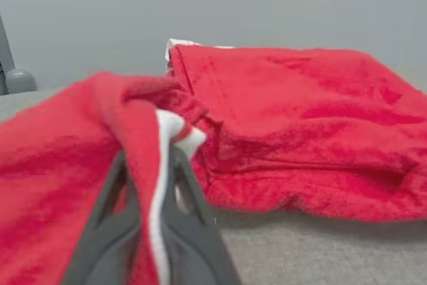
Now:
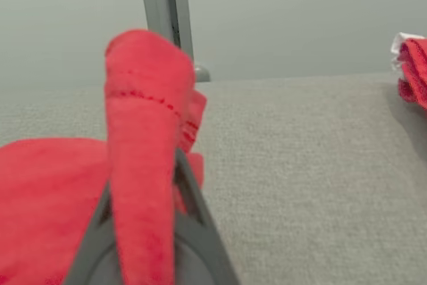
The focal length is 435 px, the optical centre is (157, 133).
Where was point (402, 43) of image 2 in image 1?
[170, 49]
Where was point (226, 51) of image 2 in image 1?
[47, 51]
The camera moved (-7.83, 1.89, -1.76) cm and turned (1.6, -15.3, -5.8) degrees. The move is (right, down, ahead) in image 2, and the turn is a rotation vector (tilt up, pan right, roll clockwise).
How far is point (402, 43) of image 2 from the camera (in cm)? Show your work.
In image 1: (170, 49)
Lens distortion: small
Without the rotation = (170, 49) rotated by (-1.6, 15.3, 5.8) degrees = (298, 66)
Disparity in x = 298 − 402 = -104 px
Pixels from centre = 298 − 157 = 141 px
Depth = (focal length × move right − pixels from centre × move ahead) ÷ disparity = (435 × (-7.83) − 141 × (-1.76)) ÷ (-104) = (-3406.05 − (-248.16)) ÷ (-104) = -3157.89 ÷ (-104) = 30.4 cm
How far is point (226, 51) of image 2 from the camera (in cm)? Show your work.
In image 1: (47, 51)
Lens distortion: small
Without the rotation = (47, 51) rotated by (-1.6, 15.3, 5.8) degrees = (173, 61)
Disparity in x = 173 − 226 = -53 px
Pixels from centre = 173 − 157 = 16 px
Depth = (focal length × move right − pixels from centre × move ahead) ÷ disparity = (435 × (-7.83) − 16 × (-1.76)) ÷ (-53) = (-3406.05 − (-28.16)) ÷ (-53) = -3377.89 ÷ (-53) = 63.7 cm
